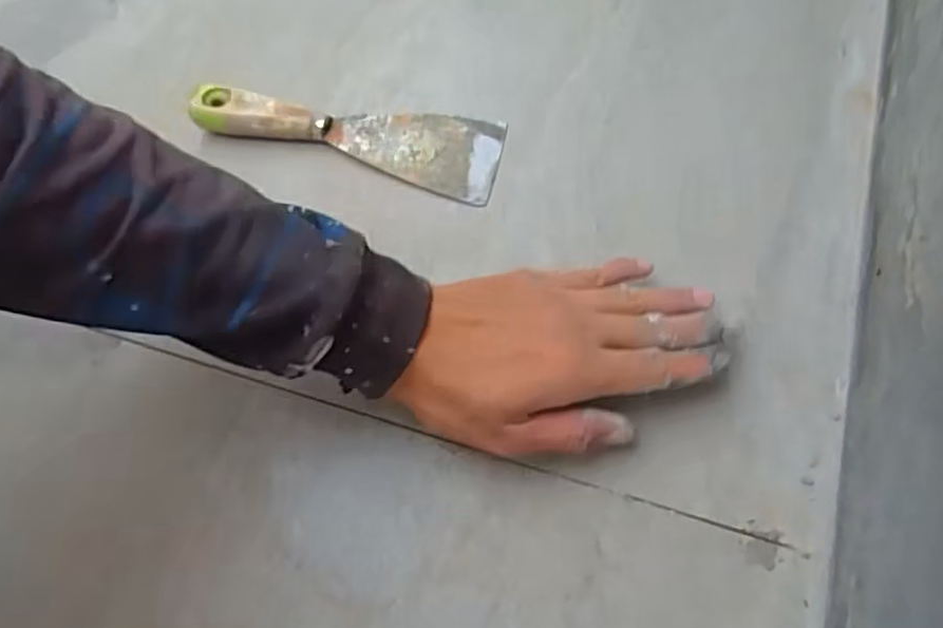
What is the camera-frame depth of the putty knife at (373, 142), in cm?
45.3
